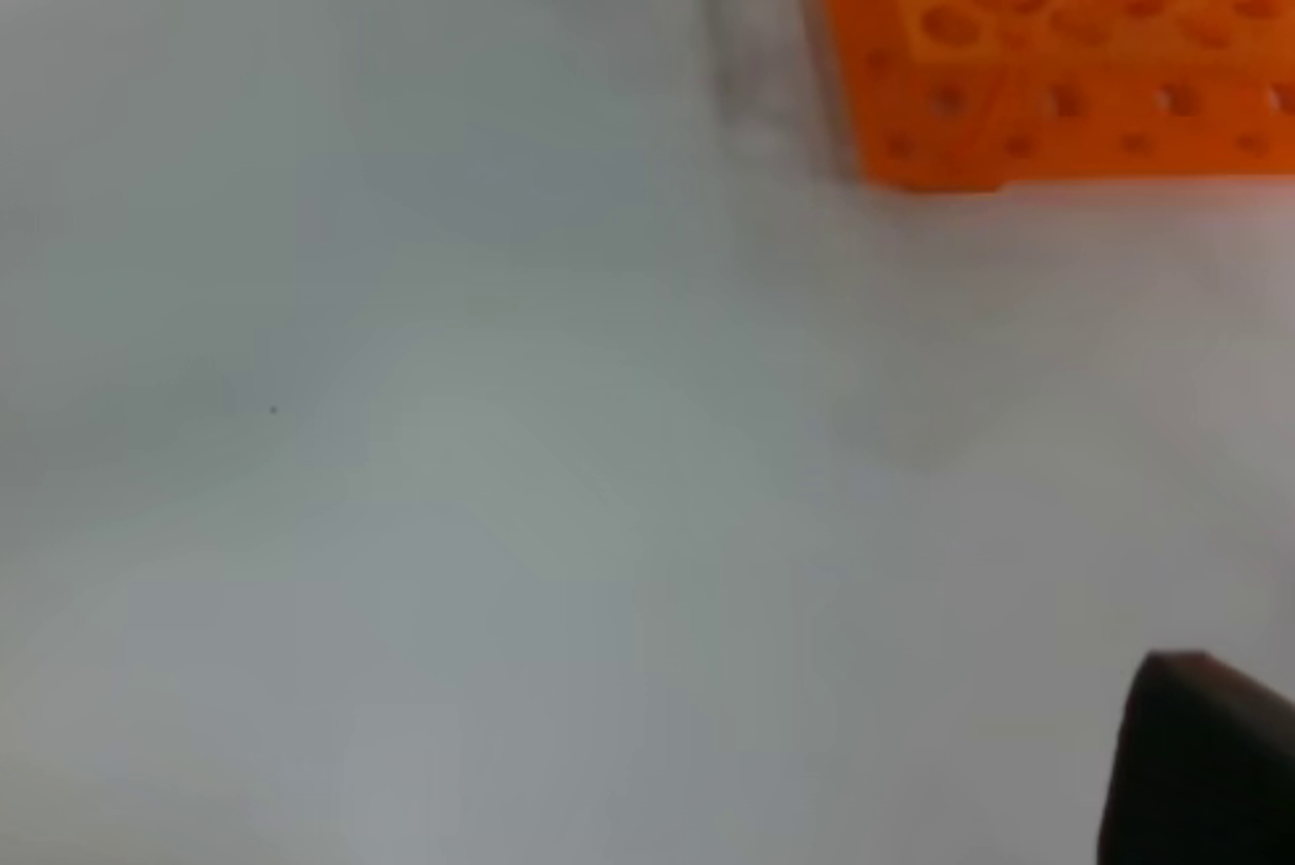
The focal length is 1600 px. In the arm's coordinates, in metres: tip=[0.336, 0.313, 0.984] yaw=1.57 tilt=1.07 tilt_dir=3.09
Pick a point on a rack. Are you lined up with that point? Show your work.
Rack: pixel (1047, 1)
Spot straight below the gripper: below the picture
Offset right in the picture ≈ 0.162 m
Offset up in the picture ≈ 0.284 m
Picture right, in the arm's axes = (cos(yaw), sin(yaw)) = (cos(1.57), sin(1.57)) = (0.001, 1.000)
Picture up, in the arm's axes = (-sin(yaw), cos(yaw)) = (-1.000, 0.001)
Move = offset right × picture right + offset up × picture up = 0.162 × (0.001, 1.000) + 0.284 × (-1.000, 0.001) = (-0.284, 0.162) m
Goal = tip + move = (0.336, 0.313) + (-0.284, 0.162) = (0.052, 0.475) m
Distance to move = √((-0.284)² + 0.162²) = 0.327 m
Lined up (within 0.02 m)? 0.327 ≥ 0.02, so no
